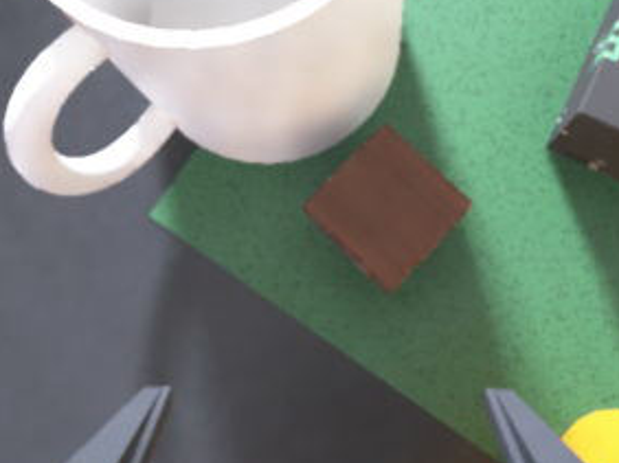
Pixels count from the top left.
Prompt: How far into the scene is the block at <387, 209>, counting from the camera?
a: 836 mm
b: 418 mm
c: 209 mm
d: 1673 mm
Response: c: 209 mm

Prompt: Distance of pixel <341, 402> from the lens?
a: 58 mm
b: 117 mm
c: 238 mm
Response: c: 238 mm

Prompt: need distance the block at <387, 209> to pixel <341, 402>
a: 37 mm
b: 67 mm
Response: b: 67 mm

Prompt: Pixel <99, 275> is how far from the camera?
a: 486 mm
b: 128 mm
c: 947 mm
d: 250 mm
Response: d: 250 mm

